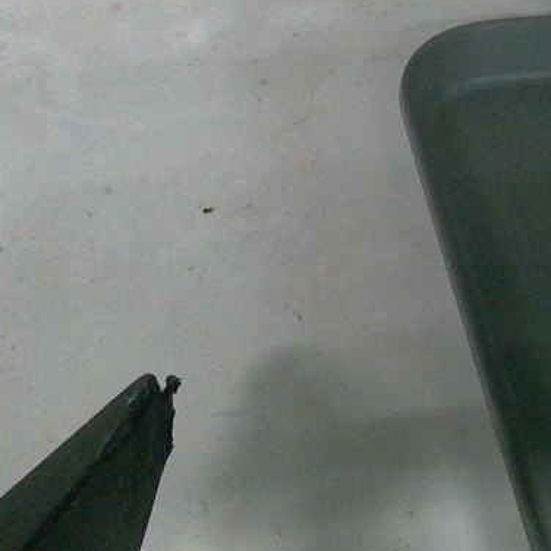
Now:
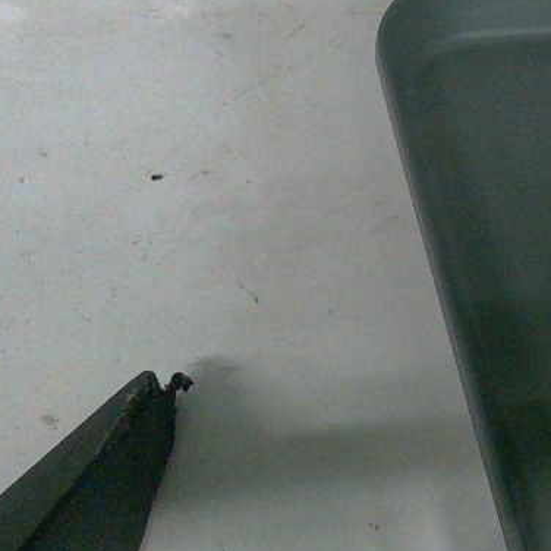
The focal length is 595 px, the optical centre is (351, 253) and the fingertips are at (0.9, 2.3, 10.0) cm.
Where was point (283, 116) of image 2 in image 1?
[317, 154]
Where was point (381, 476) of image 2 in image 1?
[412, 468]
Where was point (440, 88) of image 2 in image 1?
[458, 127]
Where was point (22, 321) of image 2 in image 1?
[97, 338]
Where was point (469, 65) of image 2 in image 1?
[484, 106]
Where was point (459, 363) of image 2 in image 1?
[479, 368]
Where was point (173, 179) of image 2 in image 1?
[222, 212]
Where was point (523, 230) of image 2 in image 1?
[536, 251]
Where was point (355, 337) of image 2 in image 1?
[386, 349]
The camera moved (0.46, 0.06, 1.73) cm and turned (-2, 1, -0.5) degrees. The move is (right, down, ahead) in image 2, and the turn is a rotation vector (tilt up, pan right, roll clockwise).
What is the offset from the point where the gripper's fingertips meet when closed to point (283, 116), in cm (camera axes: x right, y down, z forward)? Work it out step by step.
Match in image 1: (317, 154)
Lens distortion: small
Without the rotation = (317, 154) rotated by (2, -1, 0.5) degrees = (307, 132)
Parallax in x = 307 - 283 = 24 px
Pixels from centre = 307 - 351 = -44 px
Depth = (focal length * move right - pixels from centre * move ahead) / parallax = (595 * 0.46 - (-44) * 1.73) / 24 = (273.7 - (-76.12)) / 24 = 349.82 / 24 = 14.6 cm
Right of the camera = (x - centre x) * depth / focal length = (283 - 351) * 14.6 / 595 = -1.7 cm
Down from the camera = (y - centre y) * depth / focal length = (116 - 253) * 14.6 / 595 = -3.4 cm
Offset = (right, down, depth) - fingertips = (-1.7, -3.4, 14.6) - (0.9, 2.3, 10.0) = (-2.6, -5.7, 4.6) cm
Would closing now pinch that exact spot? no
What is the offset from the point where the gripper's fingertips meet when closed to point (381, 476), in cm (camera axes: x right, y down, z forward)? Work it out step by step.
Match in image 1: (412, 468)
Lens distortion: small
Without the rotation = (412, 468) rotated by (2, -1, 0.5) degrees = (399, 445)
Parallax in y = 445 - 476 = -31 px
Pixels from centre = 445 - 253 = 192 px
Depth = (focal length * move down - pixels from centre * move ahead) / parallax = (595 * 0.06 - 192 * 1.73) / (-31) = (35.7 - 332.16) / (-31) = -296.46 / (-31) = 9.6 cm
Right of the camera = (x - centre x) * depth / focal length = (381 - 351) * 9.6 / 595 = 0.5 cm
Down from the camera = (y - centre y) * depth / focal length = (476 - 253) * 9.6 / 595 = 3.6 cm
Offset = (right, down, depth) - fingertips = (0.5, 3.6, 9.6) - (0.9, 2.3, 10.0) = (-0.4, 1.3, -0.4) cm
Would closing now pinch that exact spot? yes
